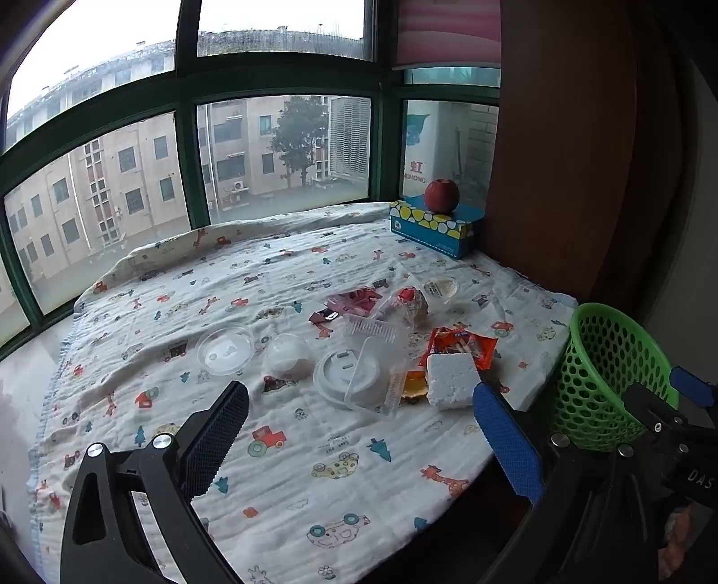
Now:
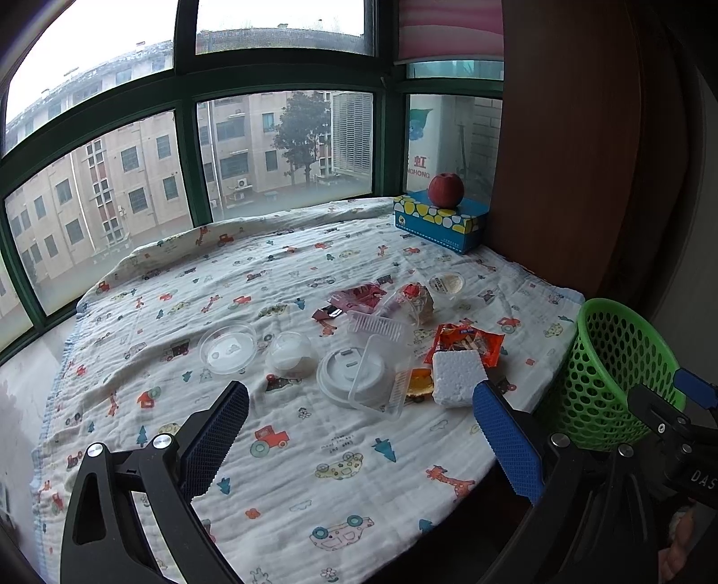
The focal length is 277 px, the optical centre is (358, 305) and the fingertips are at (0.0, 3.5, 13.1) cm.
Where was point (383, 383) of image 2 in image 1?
[378, 385]
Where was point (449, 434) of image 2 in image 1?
[443, 434]
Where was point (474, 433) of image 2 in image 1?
[468, 434]
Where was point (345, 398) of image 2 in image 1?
[341, 399]
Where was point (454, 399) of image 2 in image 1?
[448, 400]
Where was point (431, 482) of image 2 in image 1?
[426, 481]
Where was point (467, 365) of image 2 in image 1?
[461, 367]
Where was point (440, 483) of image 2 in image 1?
[435, 482]
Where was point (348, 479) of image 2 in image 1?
[344, 478]
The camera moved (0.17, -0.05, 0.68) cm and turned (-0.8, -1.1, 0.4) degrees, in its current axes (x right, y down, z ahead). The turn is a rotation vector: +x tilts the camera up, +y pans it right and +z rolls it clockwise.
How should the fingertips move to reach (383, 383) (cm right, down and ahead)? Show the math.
Match in image 1: (378, 385)
Lens distortion: small
Without the rotation = (378, 385) rotated by (0.8, 1.1, -0.4) degrees = (384, 381)
Disparity in y = 381 − 383 = -2 px, too small to triangulate
Depth by eye ≈ 31.0 cm
Right of the camera ≈ 2.8 cm
Down from the camera ≈ 9.0 cm
Offset = (right, down, depth) − fingertips = (2.8, 9.0, 31.0) − (0.0, 3.5, 13.1) = (2.8, 5.5, 17.9) cm
Is that point where the fingertips would close? no
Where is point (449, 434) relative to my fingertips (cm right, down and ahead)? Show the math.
Match in image 1: (443, 434)
Lens distortion: too large to triangulate
Depth by eye ≈ 25.9 cm
Right of the camera ≈ 9.6 cm
Down from the camera ≈ 13.6 cm
Offset = (right, down, depth) − fingertips = (9.6, 13.6, 25.9) − (0.0, 3.5, 13.1) = (9.6, 10.1, 12.8) cm
Is that point where the fingertips would close? no
